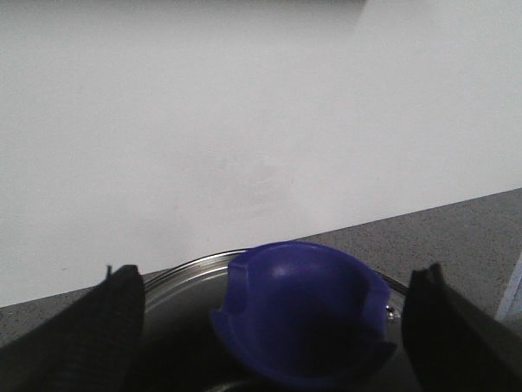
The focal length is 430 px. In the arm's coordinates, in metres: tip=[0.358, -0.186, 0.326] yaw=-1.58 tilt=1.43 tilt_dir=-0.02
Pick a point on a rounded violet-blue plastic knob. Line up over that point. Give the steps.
Rounded violet-blue plastic knob: at (300, 316)
Spot straight below the gripper: (270, 355)
Gap right in the image: about 0.011 m
Gap up in the image: about 0.016 m
Image right, in the arm's axes = (cos(yaw), sin(yaw)) = (cos(-1.58), sin(-1.58)) = (-0.009, -1.000)
Image up, in the arm's axes = (-sin(yaw), cos(yaw)) = (1.000, -0.009)
Move = gap right * image right + gap up * image up = 0.011 * (-0.009, -1.000) + 0.016 * (1.000, -0.009) = (0.016, -0.011) m
New position = tip + move = (0.358, -0.186) + (0.016, -0.011) = (0.374, -0.197) m
Length of the move = sqrt(0.016^2 + (-0.011)^2) = 0.019 m
Lined up before moving (within 0.02 m)? 0.019 < 0.02, so yes
